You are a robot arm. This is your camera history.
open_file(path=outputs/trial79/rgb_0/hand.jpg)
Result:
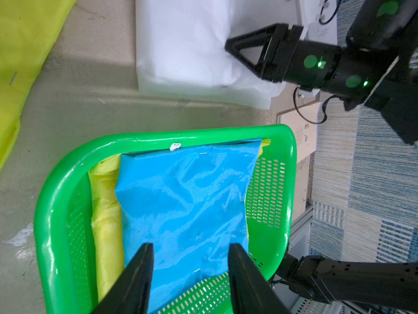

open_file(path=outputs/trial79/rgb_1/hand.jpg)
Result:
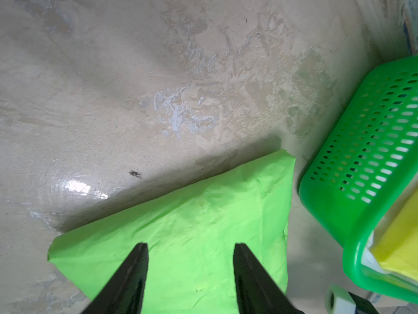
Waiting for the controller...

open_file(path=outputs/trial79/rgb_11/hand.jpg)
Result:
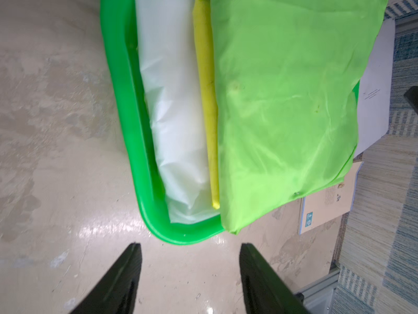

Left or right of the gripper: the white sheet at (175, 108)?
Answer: From what I can see, left.
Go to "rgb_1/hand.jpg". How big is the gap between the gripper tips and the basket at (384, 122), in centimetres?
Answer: It's 23.2 cm.
